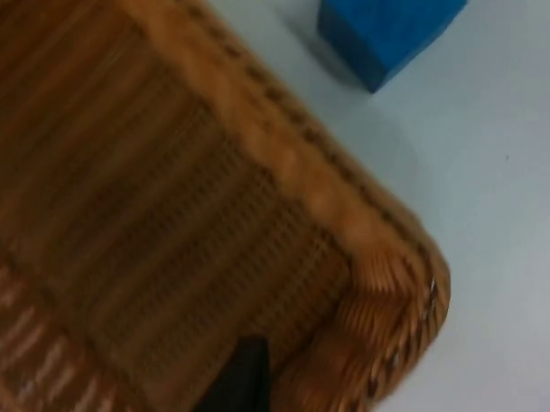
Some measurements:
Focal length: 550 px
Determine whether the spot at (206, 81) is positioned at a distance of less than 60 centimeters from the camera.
Yes.

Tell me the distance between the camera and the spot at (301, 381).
About 26.4 centimeters.

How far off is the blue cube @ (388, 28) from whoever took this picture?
About 26.9 centimeters.

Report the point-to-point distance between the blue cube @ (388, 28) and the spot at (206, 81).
About 9.2 centimeters.

